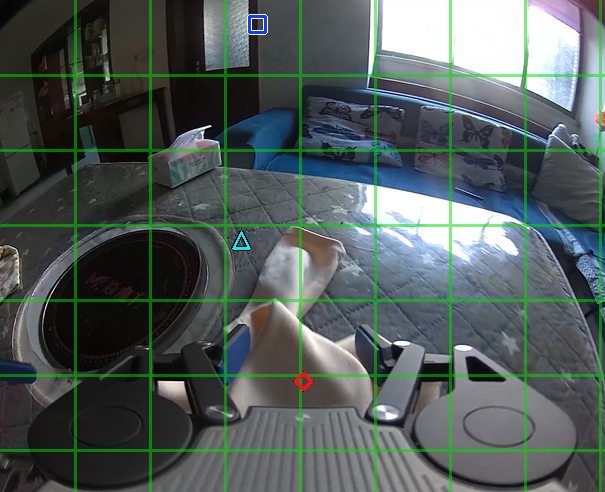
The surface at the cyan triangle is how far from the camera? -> ~33.9 cm
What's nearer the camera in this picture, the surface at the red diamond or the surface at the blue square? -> The surface at the red diamond
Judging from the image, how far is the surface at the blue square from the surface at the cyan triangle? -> ~195.3 cm
